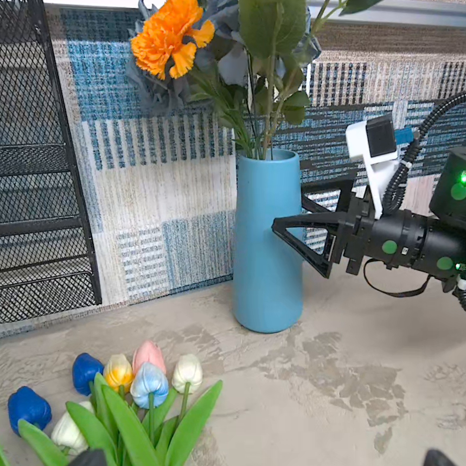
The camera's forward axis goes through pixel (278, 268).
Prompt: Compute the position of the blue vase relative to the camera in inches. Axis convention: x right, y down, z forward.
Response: (0.4, 0.1, 17.8)

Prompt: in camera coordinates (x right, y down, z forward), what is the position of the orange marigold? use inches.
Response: (-3.5, -7.0, 12.7)

